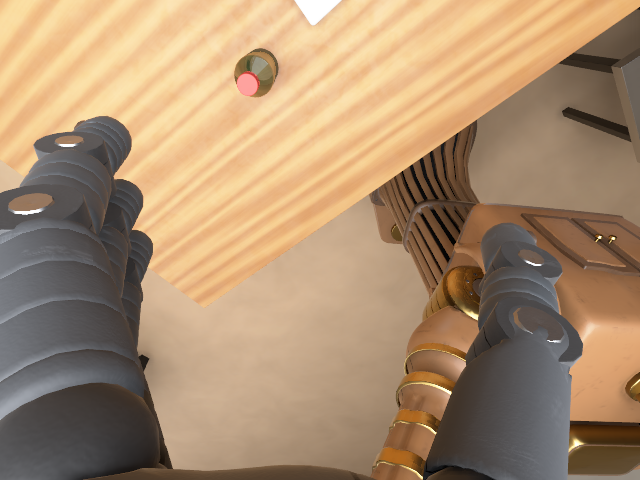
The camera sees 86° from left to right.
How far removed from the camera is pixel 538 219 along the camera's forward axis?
59.8 centimetres

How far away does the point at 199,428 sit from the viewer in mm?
2776

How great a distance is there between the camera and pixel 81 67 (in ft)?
2.280

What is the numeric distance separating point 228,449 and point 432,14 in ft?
11.050

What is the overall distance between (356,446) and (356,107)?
3.108 metres

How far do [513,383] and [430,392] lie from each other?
1.091 feet

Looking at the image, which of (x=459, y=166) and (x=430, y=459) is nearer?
(x=430, y=459)

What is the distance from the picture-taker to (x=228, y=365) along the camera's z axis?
2.367m

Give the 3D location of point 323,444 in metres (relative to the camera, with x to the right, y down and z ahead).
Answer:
(0.030, 1.773, 2.989)

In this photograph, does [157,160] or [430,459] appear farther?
[157,160]

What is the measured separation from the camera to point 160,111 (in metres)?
0.747

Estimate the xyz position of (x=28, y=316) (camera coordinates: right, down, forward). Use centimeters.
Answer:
(-4.0, 1.0, 4.7)

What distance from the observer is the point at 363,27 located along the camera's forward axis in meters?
0.677

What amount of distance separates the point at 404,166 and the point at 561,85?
113.5 cm

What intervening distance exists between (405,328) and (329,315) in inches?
20.26

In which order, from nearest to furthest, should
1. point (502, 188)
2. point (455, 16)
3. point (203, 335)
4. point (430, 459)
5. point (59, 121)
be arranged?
point (430, 459) < point (455, 16) < point (59, 121) < point (502, 188) < point (203, 335)

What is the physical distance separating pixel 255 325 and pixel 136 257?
2.131 meters

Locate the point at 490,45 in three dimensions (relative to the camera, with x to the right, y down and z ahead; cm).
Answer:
(34.8, -39.7, 70.3)

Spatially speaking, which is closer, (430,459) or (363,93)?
(430,459)

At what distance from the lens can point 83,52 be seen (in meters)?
0.681

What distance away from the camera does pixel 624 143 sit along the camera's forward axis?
161.3 centimetres

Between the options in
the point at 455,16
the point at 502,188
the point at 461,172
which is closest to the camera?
the point at 455,16

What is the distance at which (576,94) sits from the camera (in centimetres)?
148.5
